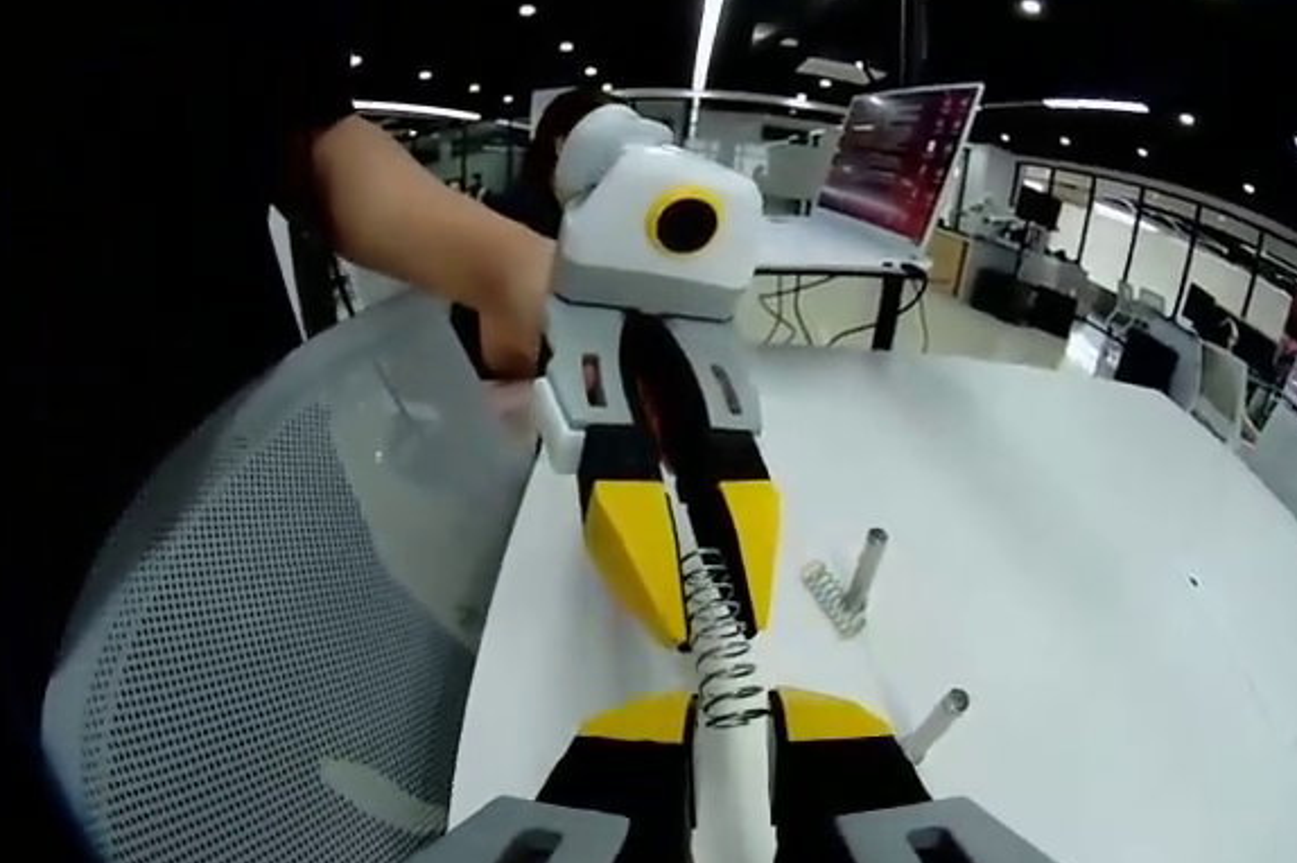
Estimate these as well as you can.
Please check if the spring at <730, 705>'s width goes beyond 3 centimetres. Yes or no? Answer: No
